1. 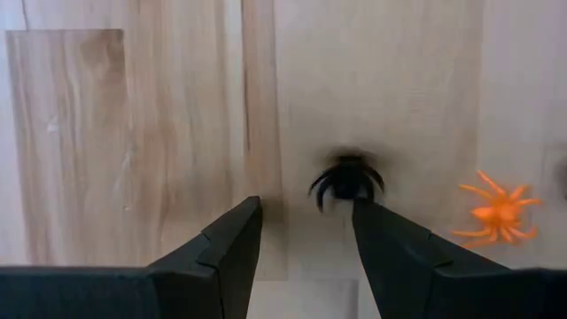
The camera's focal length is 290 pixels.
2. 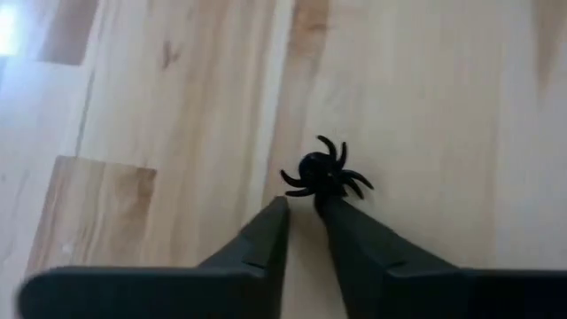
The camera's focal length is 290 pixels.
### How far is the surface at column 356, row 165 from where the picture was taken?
It's 4.1 inches away.

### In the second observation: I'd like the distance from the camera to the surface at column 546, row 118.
The depth is 4.1 inches.

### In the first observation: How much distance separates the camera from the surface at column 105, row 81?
4.2 inches from the camera.

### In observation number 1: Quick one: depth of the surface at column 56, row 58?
About 4.2 inches.

